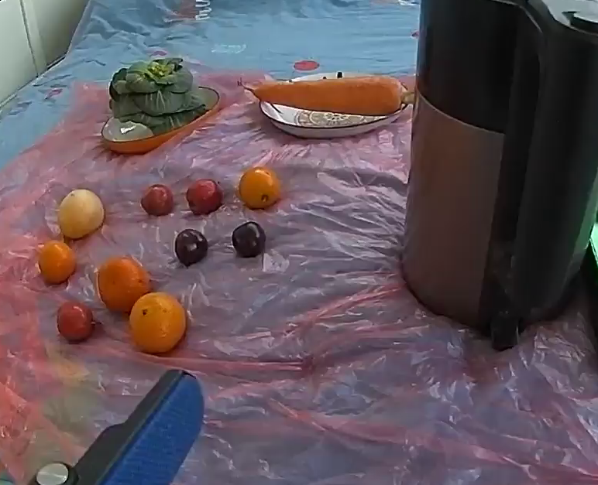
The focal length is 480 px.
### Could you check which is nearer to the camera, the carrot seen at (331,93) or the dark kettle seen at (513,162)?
the dark kettle

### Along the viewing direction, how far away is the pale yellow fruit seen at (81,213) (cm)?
45.9 centimeters

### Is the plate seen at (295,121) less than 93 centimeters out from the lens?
yes

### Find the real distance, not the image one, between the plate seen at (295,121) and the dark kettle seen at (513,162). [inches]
14.7 inches

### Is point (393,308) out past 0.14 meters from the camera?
yes

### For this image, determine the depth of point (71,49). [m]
1.173 meters

